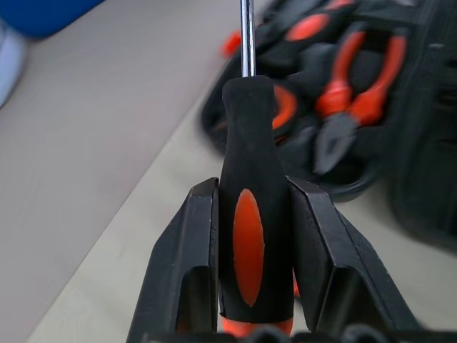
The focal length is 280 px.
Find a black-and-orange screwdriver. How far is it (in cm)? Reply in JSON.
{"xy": [250, 236], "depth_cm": 7.6}
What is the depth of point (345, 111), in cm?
21.0
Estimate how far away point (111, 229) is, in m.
0.229
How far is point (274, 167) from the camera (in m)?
0.083
